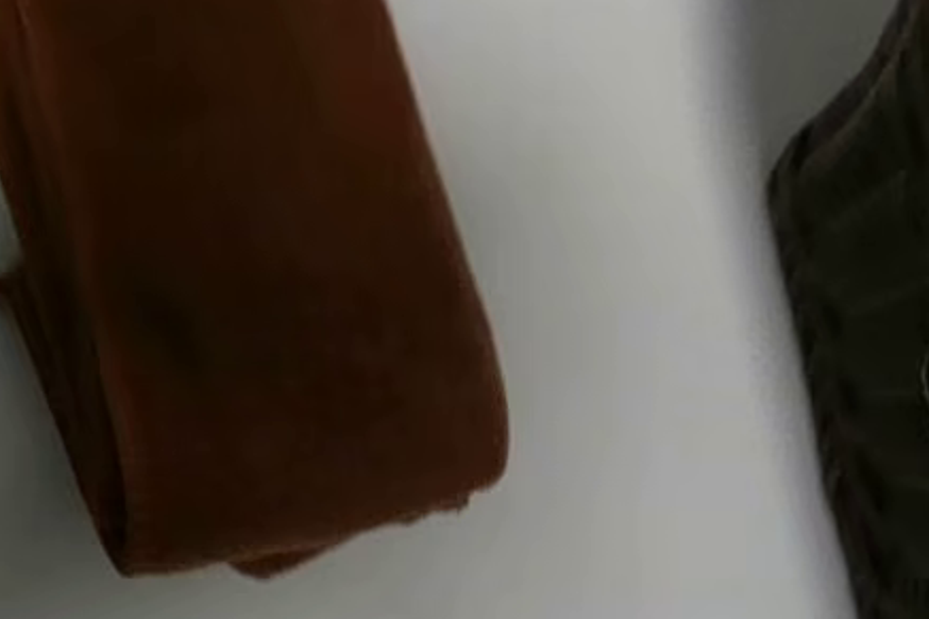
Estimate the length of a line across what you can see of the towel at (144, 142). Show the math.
Physical size ≈ 9.1 cm
Opposite edges: (3, 187), (405, 61)
Size in pixels = √((405 - 3)² + (187 - 61)²) = 421 px
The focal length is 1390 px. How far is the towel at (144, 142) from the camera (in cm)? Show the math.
Depth = focal length × physical size / size in pixels = 1390 × 9.1 / 421 = 30.0 cm
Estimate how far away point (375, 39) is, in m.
0.303
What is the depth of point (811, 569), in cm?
37.1
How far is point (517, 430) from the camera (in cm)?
34.5
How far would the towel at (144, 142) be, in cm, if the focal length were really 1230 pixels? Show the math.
Depth = focal length × physical size / size in pixels = 1230 × 9.1 / 421 = 26.6 cm
